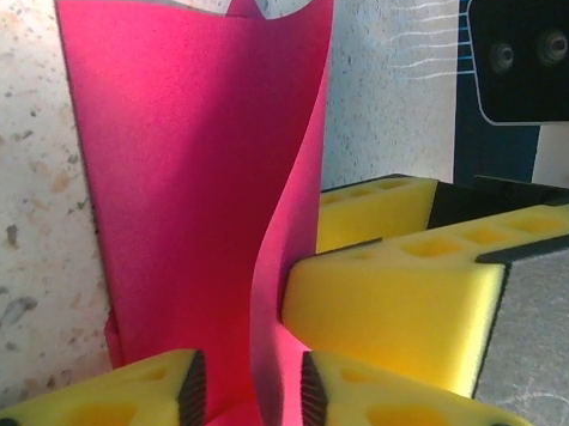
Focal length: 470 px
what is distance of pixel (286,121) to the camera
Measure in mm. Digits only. 129
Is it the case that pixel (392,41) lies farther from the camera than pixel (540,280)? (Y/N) Y
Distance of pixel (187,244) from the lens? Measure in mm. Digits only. 106
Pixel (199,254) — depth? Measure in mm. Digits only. 109
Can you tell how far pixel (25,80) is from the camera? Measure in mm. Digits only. 70
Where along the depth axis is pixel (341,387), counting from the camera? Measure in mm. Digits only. 74
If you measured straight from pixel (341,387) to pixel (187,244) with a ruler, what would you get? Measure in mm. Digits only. 49
